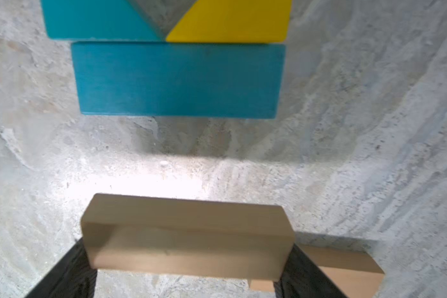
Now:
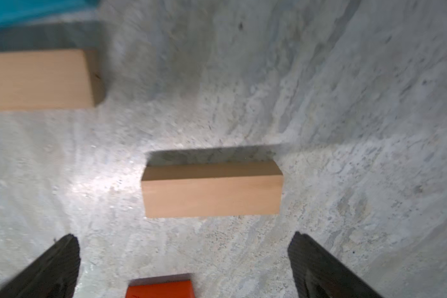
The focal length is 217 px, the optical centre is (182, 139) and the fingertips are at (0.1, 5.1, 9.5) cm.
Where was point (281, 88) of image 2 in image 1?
[393, 199]
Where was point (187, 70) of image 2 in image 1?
[320, 170]
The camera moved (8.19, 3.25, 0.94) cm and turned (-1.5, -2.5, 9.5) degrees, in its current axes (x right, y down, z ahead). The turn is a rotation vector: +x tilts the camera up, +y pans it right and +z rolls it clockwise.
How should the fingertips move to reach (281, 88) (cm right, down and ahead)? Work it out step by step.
Same point in image 1: (393, 199)
Lens distortion: small
With the camera's turn undone = (393, 199) rotated by (1.5, 2.5, -9.5) degrees = (418, 158)
Disparity in x = 418 − 281 = 137 px
Pixels from centre = 418 − 182 = 236 px
Depth = (focal length × move right − pixels from centre × move ahead) / disparity = (217 × 8.19 − 236 × 0.94) / 137 = (1777.23 − 221.84) / 137 = 1555.39 / 137 = 11.4 cm
Right of the camera ≈ 5.2 cm
Down from the camera ≈ -2.5 cm
From the fingertips = (right, down, depth) − fingertips = (5.2, -2.5, 11.4) − (0.1, 5.1, 9.5) = (5.1, -7.6, 1.9) cm
Between the fingers? no
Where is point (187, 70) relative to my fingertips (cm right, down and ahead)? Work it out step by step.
Same point in image 1: (320, 170)
Lens distortion: small
With the camera's turn undone = (320, 170) rotated by (1.5, 2.5, -9.5) degrees = (336, 140)
Disparity in x = 336 − 187 = 149 px
Pixels from centre = 336 − 182 = 154 px
Depth = (focal length × move right − pixels from centre × move ahead) / disparity = (217 × 8.19 − 154 × 0.94) / 149 = (1777.23 − 144.76) / 149 = 1632.47 / 149 = 11.0 cm
Right of the camera ≈ 0.3 cm
Down from the camera ≈ -3.3 cm
From the fingertips = (right, down, depth) − fingertips = (0.3, -3.3, 11.0) − (0.1, 5.1, 9.5) = (0.2, -8.4, 1.5) cm
Between the fingers? no
